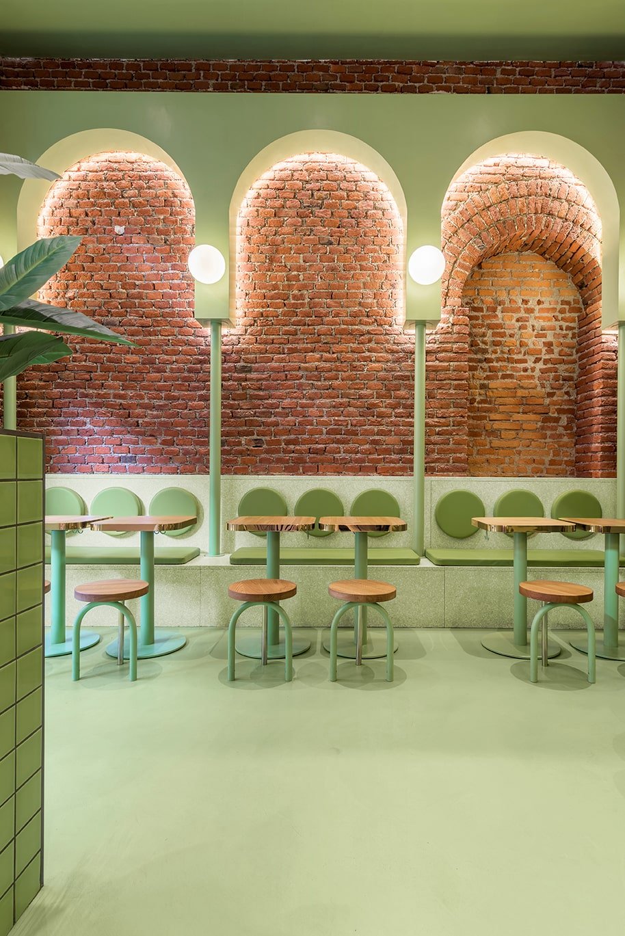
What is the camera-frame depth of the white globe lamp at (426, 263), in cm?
419.9
